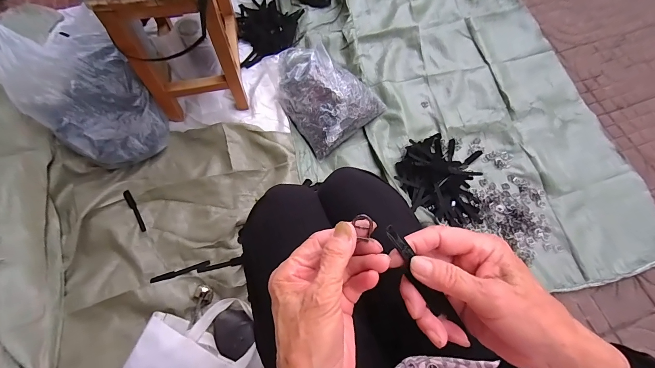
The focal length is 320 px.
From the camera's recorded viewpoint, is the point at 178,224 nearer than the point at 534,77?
Yes

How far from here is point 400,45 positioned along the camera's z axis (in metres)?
0.977

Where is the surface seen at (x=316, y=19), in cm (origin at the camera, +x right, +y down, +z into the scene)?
(-3.4, -50.8, 97.6)

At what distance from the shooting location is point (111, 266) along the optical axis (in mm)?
741

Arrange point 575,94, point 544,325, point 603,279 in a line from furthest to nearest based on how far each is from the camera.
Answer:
point 575,94, point 603,279, point 544,325

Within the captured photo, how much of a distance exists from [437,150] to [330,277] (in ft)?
2.311

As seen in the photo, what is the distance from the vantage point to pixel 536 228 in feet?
2.584

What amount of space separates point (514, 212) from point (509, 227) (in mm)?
41

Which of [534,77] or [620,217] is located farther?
[534,77]

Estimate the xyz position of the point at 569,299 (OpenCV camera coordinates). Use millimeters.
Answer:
(560, 268, 731)

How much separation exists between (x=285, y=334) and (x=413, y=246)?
115 mm

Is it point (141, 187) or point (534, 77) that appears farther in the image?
point (534, 77)

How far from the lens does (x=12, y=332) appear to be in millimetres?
620

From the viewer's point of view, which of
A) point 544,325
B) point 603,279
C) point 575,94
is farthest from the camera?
point 575,94

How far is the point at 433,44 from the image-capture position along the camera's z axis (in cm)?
97.3

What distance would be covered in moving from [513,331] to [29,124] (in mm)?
1061

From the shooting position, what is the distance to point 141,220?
75.9 cm

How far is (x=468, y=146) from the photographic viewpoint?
0.869 m

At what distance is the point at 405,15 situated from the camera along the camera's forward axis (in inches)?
38.90

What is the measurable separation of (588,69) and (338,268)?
43.50 inches

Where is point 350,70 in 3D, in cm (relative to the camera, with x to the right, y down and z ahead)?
(6.7, -32.6, 90.7)

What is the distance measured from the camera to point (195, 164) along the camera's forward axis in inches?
32.94

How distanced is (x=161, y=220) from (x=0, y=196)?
34.7 cm
